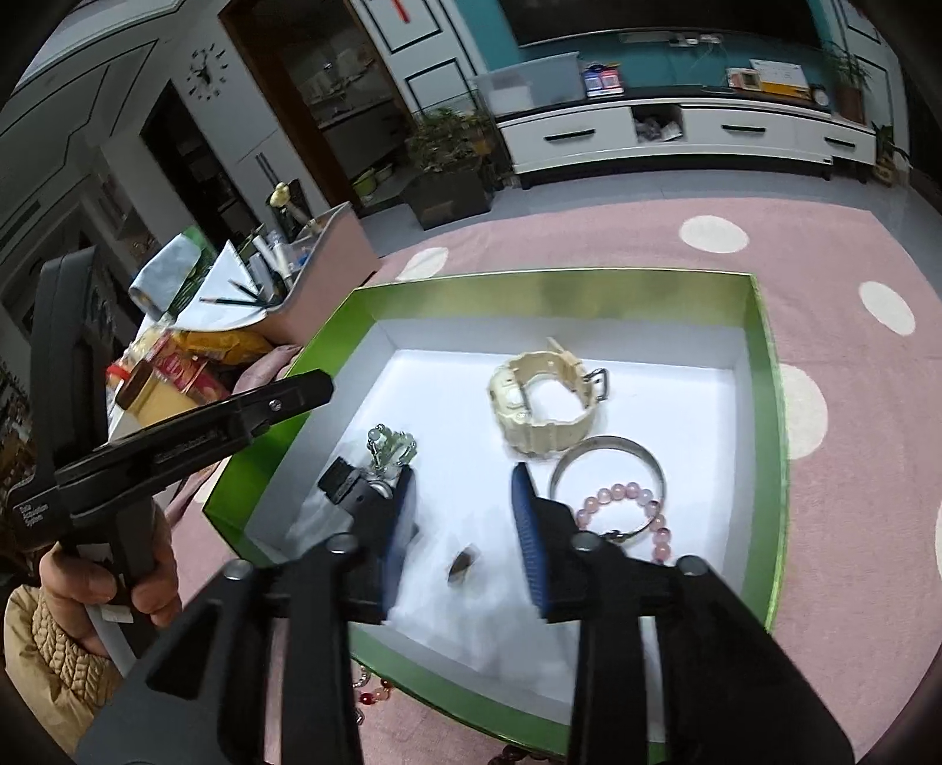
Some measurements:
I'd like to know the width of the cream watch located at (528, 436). Around 6.1 centimetres.
